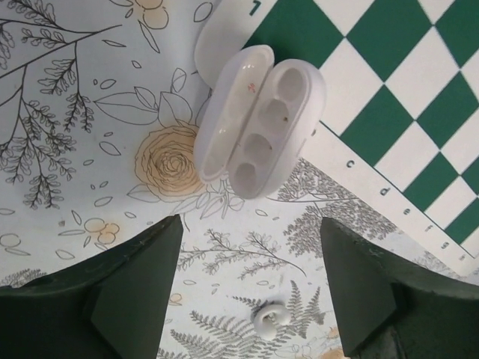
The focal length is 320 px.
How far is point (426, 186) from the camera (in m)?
0.23
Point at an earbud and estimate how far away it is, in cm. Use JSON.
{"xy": [263, 323], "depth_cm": 23.7}
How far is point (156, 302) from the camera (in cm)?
11.3
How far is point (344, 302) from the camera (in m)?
0.11
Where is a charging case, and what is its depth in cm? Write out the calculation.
Position in the image: (267, 102)
Edge pixels: (232, 188), (284, 61)
Size in the image = sqrt((284 - 232)^2 + (188 - 61)^2) = 137 px
Real size ≈ 6.2 cm
Depth = focal length * real size / size in the image = 320 * 6.2 / 137 = 14.5 cm
